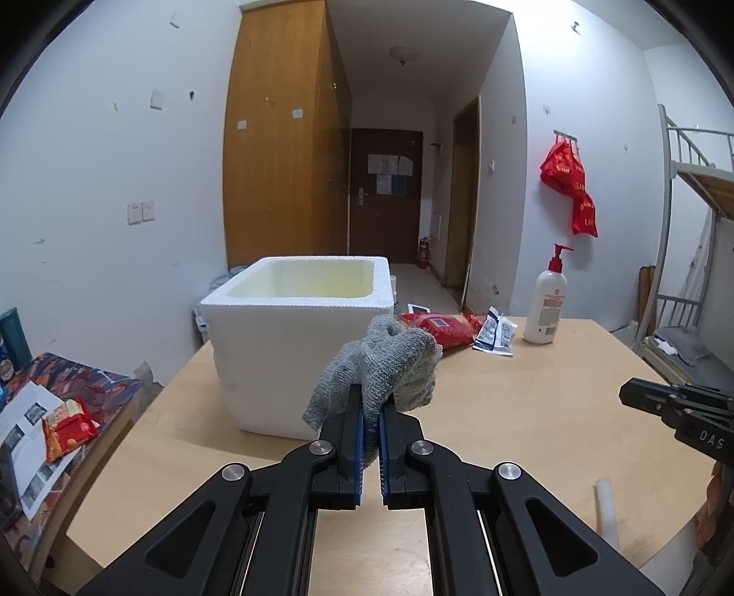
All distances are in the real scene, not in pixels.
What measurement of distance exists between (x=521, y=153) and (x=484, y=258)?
911mm

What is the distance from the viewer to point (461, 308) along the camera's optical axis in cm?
257.3

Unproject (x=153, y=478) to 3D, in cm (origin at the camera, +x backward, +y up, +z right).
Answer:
(-19.8, -17.0, -22.9)

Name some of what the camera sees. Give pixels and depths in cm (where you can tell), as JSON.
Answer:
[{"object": "white foam box", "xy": [285, 362], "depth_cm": 24.1}, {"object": "bunk bed", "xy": [710, 183]}, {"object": "wooden table", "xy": [528, 413], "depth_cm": 31.9}, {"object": "grey knitted cloth", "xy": [390, 362], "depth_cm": 10.4}]

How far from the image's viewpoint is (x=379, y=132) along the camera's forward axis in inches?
134.96

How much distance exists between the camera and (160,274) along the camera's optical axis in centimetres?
101.5

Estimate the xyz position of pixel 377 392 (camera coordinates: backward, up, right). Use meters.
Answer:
(-0.099, -0.026, 0.003)

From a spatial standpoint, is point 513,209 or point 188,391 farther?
point 513,209

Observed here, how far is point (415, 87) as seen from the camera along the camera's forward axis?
105.42 inches

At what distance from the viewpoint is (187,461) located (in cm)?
23.2

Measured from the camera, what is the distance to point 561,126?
1152 mm

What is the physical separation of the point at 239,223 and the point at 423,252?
9.569 ft

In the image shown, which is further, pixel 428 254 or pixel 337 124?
pixel 428 254

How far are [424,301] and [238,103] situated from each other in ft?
7.84

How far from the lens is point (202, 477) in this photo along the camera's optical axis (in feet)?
0.72

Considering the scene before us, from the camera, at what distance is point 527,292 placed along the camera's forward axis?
1623mm

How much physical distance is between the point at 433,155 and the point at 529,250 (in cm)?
280.9

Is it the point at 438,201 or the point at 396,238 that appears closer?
the point at 438,201
